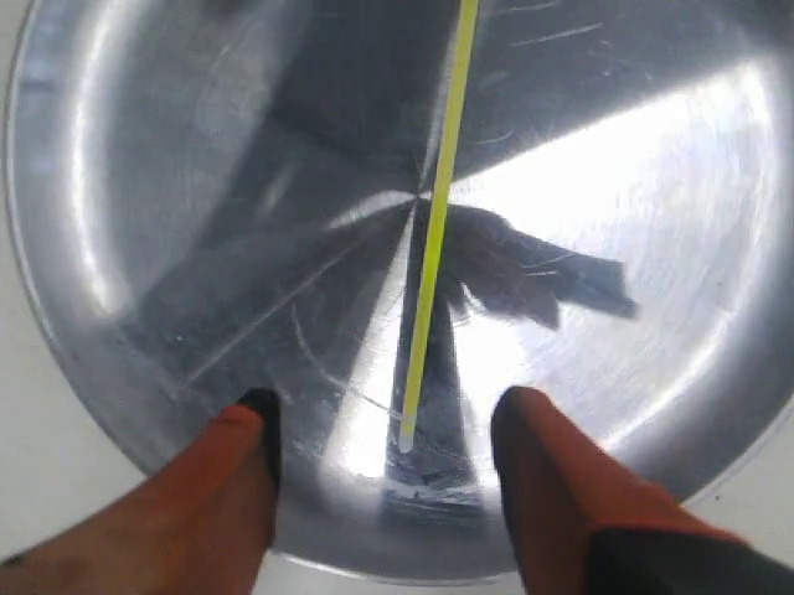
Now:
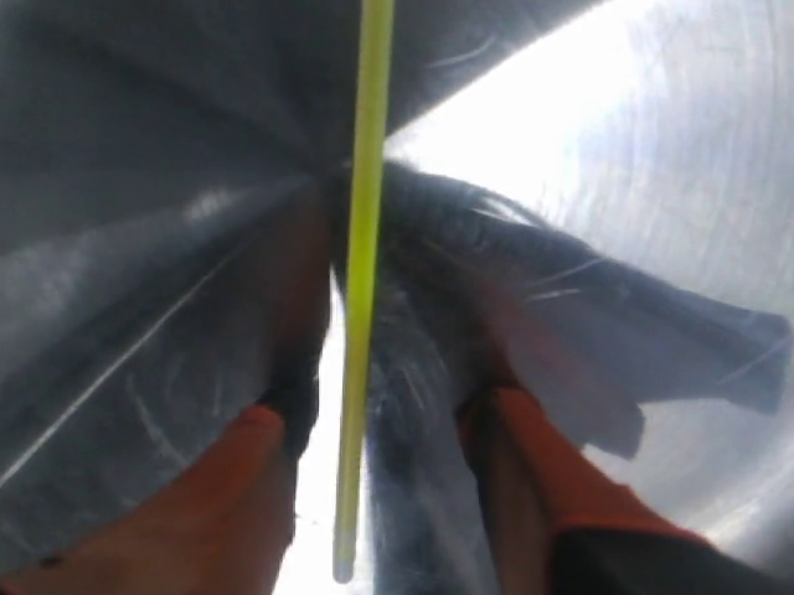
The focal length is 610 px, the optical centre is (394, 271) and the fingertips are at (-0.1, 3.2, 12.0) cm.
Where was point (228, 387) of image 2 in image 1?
[349, 317]
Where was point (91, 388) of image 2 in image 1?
[271, 311]
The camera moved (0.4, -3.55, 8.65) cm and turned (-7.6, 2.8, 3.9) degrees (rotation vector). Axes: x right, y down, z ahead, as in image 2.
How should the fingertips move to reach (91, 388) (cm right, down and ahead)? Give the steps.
Same point in image 1: (271, 311)
Lens distortion: small
With the camera's turn undone = (271, 311) rotated by (7.6, -2.8, -3.9) degrees = (240, 239)
Parallax in x = 240 - 91 = 149 px
Pixels from centre = 240 - 394 = -154 px
Depth = (focal length * move right - pixels from centre * move ahead) / parallax = (610 * 0.4 - (-154) * 8.65) / 149 = (244 - (-1332.1)) / 149 = 1576.1 / 149 = 10.6 cm
Right of the camera = (x - centre x) * depth / focal length = (91 - 394) * 10.6 / 610 = -5.3 cm
Down from the camera = (y - centre y) * depth / focal length = (388 - 271) * 10.6 / 610 = 2.0 cm
From the fingertips = (right, down, depth) - fingertips = (-5.3, 2.0, 10.6) - (-0.1, 3.2, 12.0) = (-5.2, -1.2, -1.4) cm
Between the fingers? no
